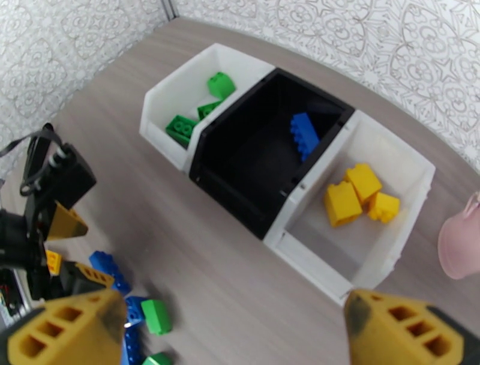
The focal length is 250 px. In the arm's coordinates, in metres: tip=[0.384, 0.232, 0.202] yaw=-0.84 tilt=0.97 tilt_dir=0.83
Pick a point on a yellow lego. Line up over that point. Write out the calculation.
Yellow lego: pixel (344, 209)
Spot straight below the gripper: (264, 306)
Error right in the picture ≈ 0.093 m
Error up in the picture ≈ 0.096 m
Picture right, in the arm's axes = (cos(yaw), sin(yaw)) = (cos(-0.84), sin(-0.84)) = (0.667, -0.745)
Picture up, in the arm's axes = (-sin(yaw), cos(yaw)) = (0.745, 0.667)
Move = error right × picture right + error up × picture up = 0.093 × (0.667, -0.745) + 0.096 × (0.745, 0.667) = (0.134, -0.005) m
Target = tip + move = (0.384, 0.232) + (0.134, -0.005) = (0.518, 0.227) m
Length of the move = √(0.134² + (-0.005)²) = 0.134 m
Lined up to begin with (within 0.02 m)? 0.134 ≥ 0.02, so no
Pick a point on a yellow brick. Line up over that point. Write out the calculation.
Yellow brick: pixel (384, 207)
Spot straight below the gripper: (264, 306)
Error right in the picture ≈ 0.146 m
Error up in the picture ≈ 0.094 m
Picture right, in the arm's axes = (cos(yaw), sin(yaw)) = (cos(-0.84), sin(-0.84)) = (0.667, -0.745)
Picture up, in the arm's axes = (-sin(yaw), cos(yaw)) = (0.745, 0.667)
Move = error right × picture right + error up × picture up = 0.146 × (0.667, -0.745) + 0.094 × (0.745, 0.667) = (0.167, -0.046) m
Target = tip + move = (0.384, 0.232) + (0.167, -0.046) = (0.551, 0.186) m
Length of the move = √(0.167² + (-0.046)²) = 0.173 m
Lined up to begin with (within 0.02 m)? 0.173 ≥ 0.02, so no
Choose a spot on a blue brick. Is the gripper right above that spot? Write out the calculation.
Blue brick: pixel (102, 261)
Spot straight below the gripper: (264, 306)
Error right in the picture ≈ -0.203 m
Error up in the picture ≈ 0.043 m
Picture right, in the arm's axes = (cos(yaw), sin(yaw)) = (cos(-0.84), sin(-0.84)) = (0.667, -0.745)
Picture up, in the arm's axes = (-sin(yaw), cos(yaw)) = (0.745, 0.667)
Move = error right × picture right + error up × picture up = -0.203 × (0.667, -0.745) + 0.043 × (0.745, 0.667) = (-0.103, 0.180) m
Target = tip + move = (0.384, 0.232) + (-0.103, 0.180) = (0.281, 0.412) m
Length of the move = √((-0.103)² + 0.180²) = 0.207 m
Lined up (within 0.02 m)? 0.207 ≥ 0.02, so no
